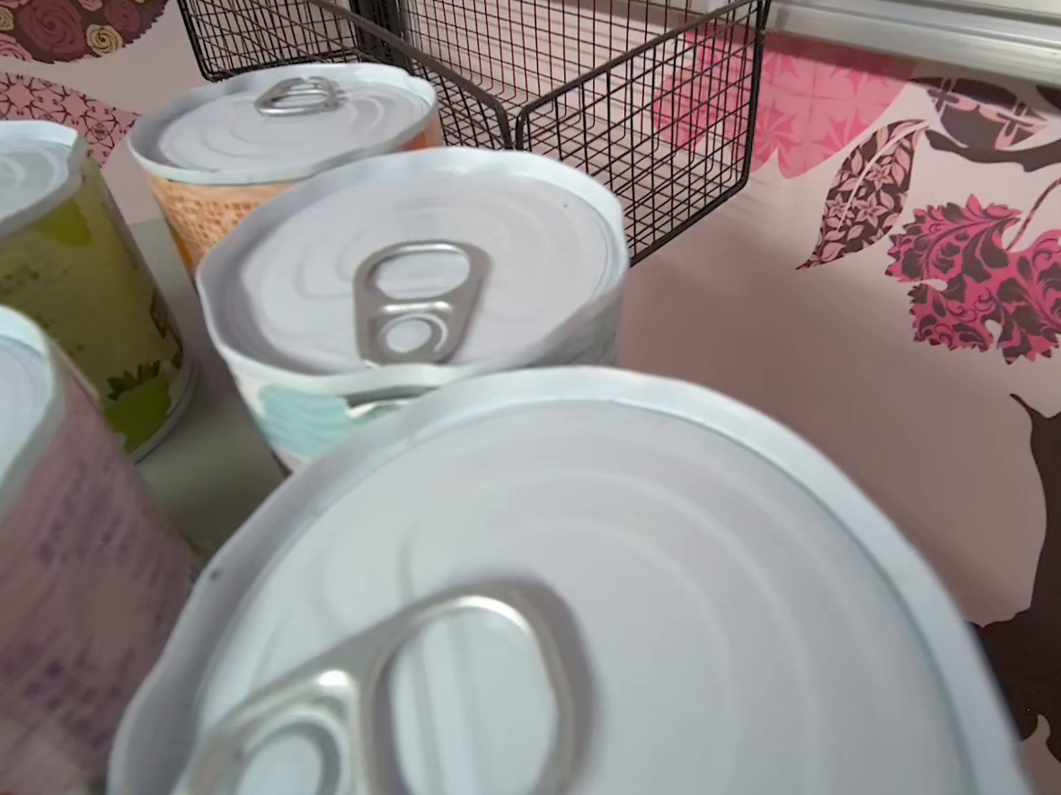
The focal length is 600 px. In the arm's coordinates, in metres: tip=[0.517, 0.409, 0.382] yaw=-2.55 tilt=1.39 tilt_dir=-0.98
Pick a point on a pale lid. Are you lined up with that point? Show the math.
Pale lid: at (571, 643)
Going straight down, the gripper lands at: (561, 704)
Gap right in the picture ≈ 0.002 m
Gap up in the picture ≈ -0.016 m (measured parallel to the ground, though from here the point appears above the landing spot)
Picture right, in the arm's axes = (cos(yaw), sin(yaw)) = (cos(-2.55), sin(-2.55)) = (-0.830, -0.558)
Picture up, in the arm's axes = (-sin(yaw), cos(yaw)) = (0.558, -0.830)
Move = gap right · picture right + gap up · picture up = 0.002 · (-0.830, -0.558) + (-0.016) · (0.558, -0.830) = (-0.011, 0.012) m
New position = tip + move = (0.517, 0.409) + (-0.011, 0.012) = (0.506, 0.421) m
Distance to move = √((-0.011)² + 0.012²) = 0.016 m
Lined up (within 0.02 m)? 0.016 < 0.02, so yes
